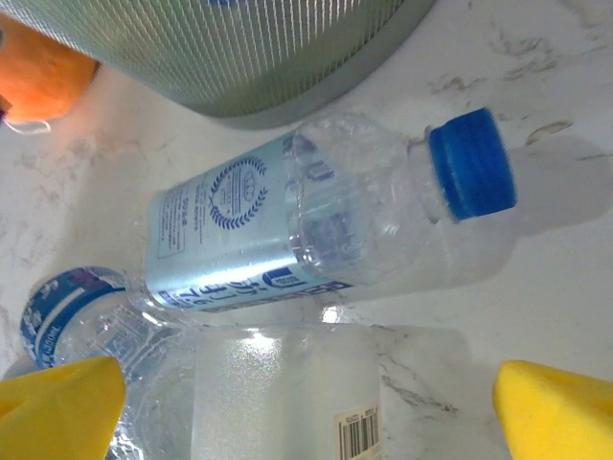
In this shot, which object is closer to the gripper's fingertips, the blue cap at pixel 469,153 or the orange plush toy?
Answer: the blue cap
With the blue-capped bottle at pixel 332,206 as the destination, does the orange plush toy travel closer to the camera or farther from the camera?
Answer: closer
To land on the orange plush toy, should the blue-capped bottle move up or down on screen?
Answer: up
Keeping the blue-capped bottle where it is, which way must the orange plush toy be moved to reach it, right or left?
Answer: right
